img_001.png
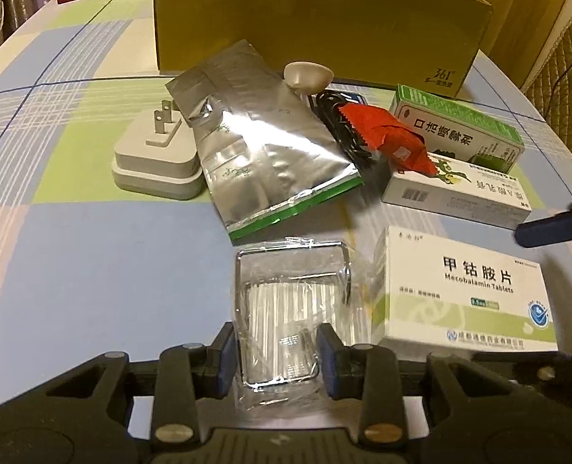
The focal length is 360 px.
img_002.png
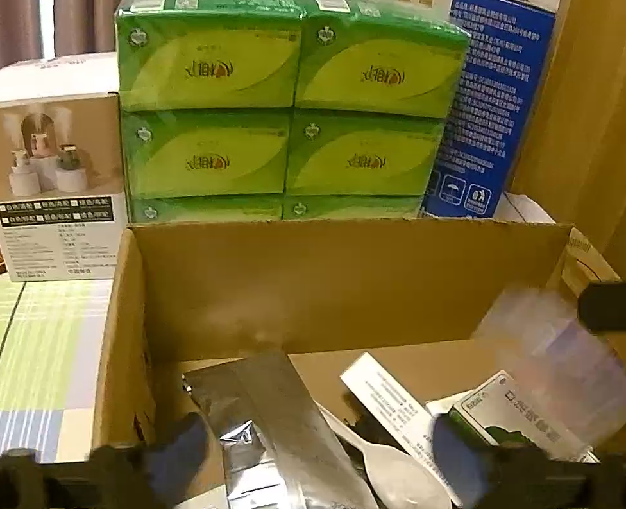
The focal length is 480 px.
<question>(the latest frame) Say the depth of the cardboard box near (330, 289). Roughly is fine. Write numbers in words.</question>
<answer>thirty-four centimetres</answer>
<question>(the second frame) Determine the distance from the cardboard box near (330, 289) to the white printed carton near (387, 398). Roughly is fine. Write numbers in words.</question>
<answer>nine centimetres</answer>
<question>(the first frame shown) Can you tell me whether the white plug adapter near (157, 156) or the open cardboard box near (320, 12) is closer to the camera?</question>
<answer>the white plug adapter</answer>
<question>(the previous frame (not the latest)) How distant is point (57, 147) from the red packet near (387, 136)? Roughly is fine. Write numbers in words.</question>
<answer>twenty-five centimetres</answer>
